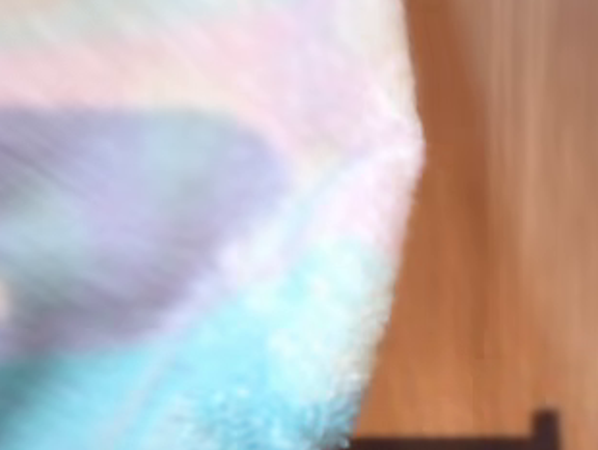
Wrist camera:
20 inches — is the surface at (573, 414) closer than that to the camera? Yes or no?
Yes
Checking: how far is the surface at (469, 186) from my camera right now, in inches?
8.5 inches
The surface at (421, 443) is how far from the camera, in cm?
21.0 centimeters
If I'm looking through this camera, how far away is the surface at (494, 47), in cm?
22.0 centimeters
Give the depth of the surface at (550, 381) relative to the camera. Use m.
0.211 meters
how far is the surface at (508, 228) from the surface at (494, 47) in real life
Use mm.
44 millimeters
